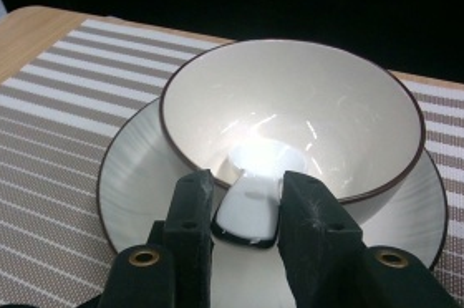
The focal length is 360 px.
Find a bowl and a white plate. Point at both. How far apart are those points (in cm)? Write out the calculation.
Bowl: pixel (295, 93), depth ≈ 19.8 cm
White plate: pixel (145, 168), depth ≈ 21.5 cm
Difference in the image plane ≈ 9.5 cm
Depth difference = 21.5 - 19.8 = 1.7 cm
Total distance = sqrt(difference in the image plane^2 + depth difference^2) = sqrt(9.5^2 + 1.7^2) = 9.7 cm
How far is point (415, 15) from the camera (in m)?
0.945
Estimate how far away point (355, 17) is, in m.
1.006
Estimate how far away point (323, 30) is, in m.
1.065
